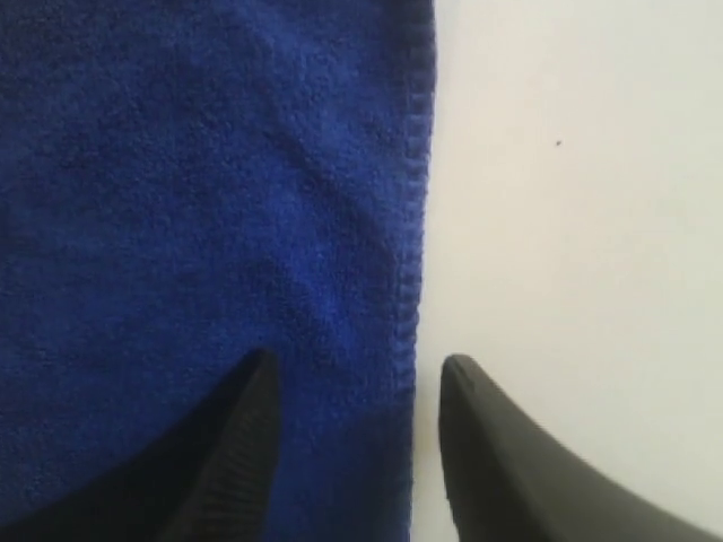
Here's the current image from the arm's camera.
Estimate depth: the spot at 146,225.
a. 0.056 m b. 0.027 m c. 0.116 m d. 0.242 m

c

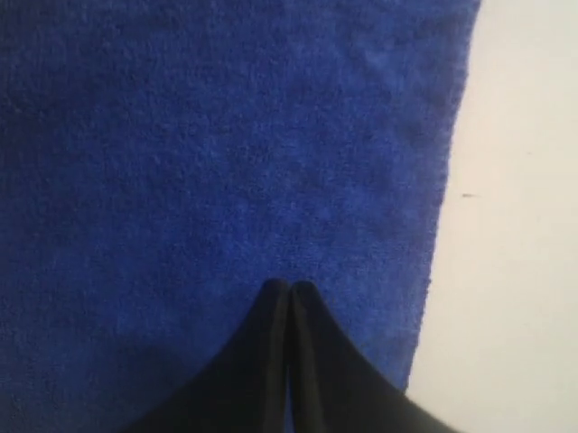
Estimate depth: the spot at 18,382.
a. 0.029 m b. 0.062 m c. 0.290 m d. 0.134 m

d

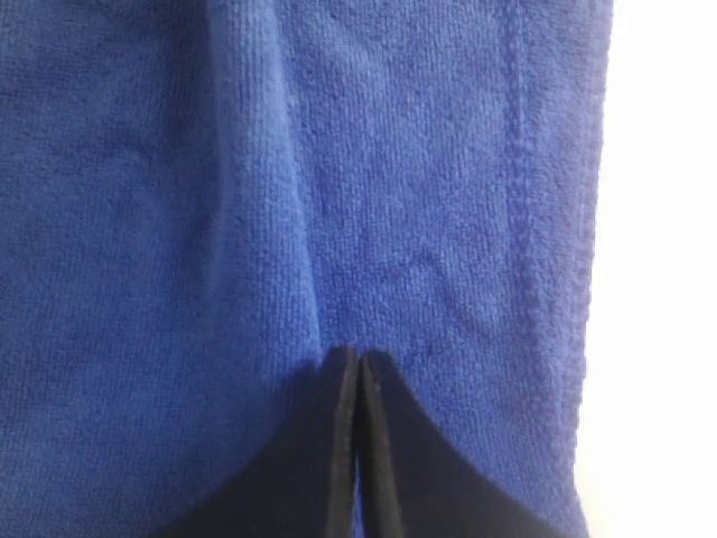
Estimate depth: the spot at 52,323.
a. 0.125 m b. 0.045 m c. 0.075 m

a

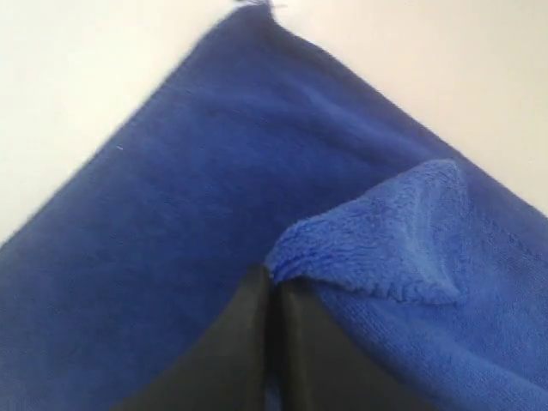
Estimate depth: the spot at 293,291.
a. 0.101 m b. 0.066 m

a

